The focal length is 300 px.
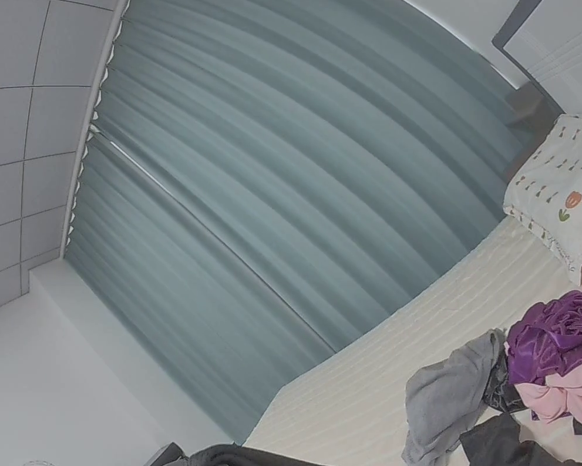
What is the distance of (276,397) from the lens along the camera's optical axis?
1.664m

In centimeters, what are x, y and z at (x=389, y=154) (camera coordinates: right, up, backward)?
(49.4, 39.1, -158.3)

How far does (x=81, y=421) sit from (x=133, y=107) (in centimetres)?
282.7

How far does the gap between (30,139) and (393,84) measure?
236.9cm

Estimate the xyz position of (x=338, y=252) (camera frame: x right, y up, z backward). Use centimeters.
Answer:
(27.0, -10.8, -178.6)

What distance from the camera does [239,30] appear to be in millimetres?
1641

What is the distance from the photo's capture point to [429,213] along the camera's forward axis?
1580 mm

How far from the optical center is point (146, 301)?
8.091ft

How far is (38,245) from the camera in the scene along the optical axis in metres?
2.383

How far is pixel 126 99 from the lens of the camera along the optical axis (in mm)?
1998

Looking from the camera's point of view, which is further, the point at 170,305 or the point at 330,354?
the point at 170,305

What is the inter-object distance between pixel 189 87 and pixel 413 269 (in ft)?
5.501

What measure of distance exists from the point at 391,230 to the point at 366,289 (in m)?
0.364

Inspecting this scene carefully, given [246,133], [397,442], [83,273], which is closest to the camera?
[397,442]

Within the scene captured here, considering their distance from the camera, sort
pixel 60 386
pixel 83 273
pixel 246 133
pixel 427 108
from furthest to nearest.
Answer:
pixel 83 273
pixel 60 386
pixel 246 133
pixel 427 108

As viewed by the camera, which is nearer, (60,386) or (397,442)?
(397,442)

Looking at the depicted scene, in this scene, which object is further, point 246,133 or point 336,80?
point 246,133

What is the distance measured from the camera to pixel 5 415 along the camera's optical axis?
155.6cm

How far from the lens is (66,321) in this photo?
2.361 metres

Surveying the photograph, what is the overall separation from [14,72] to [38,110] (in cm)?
36.3

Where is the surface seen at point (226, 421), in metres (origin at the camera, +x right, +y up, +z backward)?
(-0.530, -1.771, -2.494)

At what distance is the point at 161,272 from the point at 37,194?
4.433 feet

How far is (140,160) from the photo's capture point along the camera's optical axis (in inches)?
82.79
